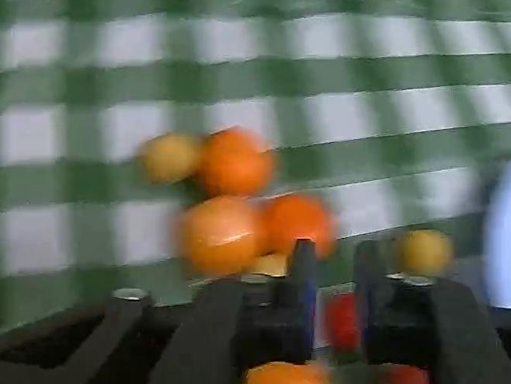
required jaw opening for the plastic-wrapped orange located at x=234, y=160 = 40 millimetres.
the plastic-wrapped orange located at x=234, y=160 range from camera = 295 millimetres.
